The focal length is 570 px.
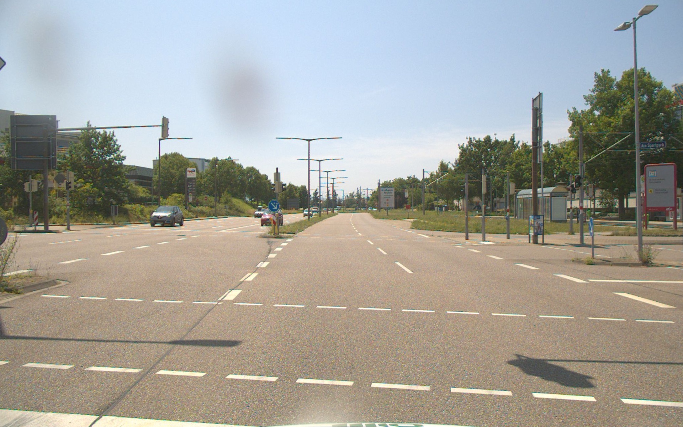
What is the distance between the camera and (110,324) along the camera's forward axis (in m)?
7.65

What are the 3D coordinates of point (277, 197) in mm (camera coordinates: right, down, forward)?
(-4072, -686, 33535)

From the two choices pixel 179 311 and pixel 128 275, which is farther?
pixel 128 275

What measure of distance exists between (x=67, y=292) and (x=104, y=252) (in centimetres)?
950

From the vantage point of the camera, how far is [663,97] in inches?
2395

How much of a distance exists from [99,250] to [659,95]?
5776cm

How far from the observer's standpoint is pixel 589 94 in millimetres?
62421

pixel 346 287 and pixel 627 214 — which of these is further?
pixel 627 214

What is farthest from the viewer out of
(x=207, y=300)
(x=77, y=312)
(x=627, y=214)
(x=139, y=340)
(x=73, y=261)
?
(x=627, y=214)

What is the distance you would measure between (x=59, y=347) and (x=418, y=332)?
4.18 metres

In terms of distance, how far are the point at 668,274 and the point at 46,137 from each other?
33022mm

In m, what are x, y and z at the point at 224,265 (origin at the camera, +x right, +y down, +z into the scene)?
(-3.31, 1.44, 15.55)

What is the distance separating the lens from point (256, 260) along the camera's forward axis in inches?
680

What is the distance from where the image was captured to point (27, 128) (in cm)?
3435

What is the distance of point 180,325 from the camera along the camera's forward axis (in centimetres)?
754

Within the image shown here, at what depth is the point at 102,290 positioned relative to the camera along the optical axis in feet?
34.8

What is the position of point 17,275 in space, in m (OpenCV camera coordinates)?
(-7.30, 1.38, 12.73)

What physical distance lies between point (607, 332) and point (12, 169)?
2257 inches

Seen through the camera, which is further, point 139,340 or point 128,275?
point 128,275

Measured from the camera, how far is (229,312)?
8.57 m

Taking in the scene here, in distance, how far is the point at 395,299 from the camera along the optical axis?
9849 mm

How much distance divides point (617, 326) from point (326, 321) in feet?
12.9

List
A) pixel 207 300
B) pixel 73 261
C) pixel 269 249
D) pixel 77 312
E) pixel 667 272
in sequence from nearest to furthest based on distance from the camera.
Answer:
pixel 77 312, pixel 207 300, pixel 667 272, pixel 73 261, pixel 269 249
